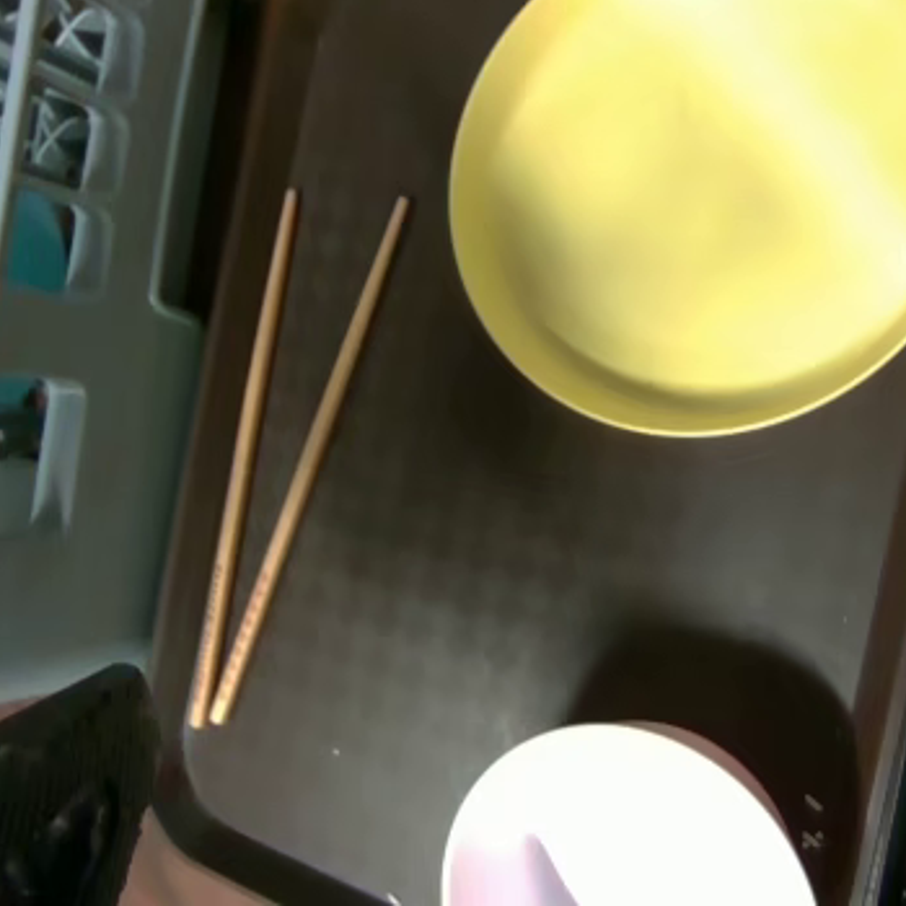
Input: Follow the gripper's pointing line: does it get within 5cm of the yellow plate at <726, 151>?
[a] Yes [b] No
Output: [b] No
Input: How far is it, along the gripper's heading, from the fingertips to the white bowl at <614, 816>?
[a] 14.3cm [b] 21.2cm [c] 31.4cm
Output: [a] 14.3cm
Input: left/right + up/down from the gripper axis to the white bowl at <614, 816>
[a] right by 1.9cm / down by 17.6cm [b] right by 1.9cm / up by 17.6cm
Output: [a] right by 1.9cm / down by 17.6cm
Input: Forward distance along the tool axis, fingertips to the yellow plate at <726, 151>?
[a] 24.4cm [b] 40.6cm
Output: [a] 24.4cm
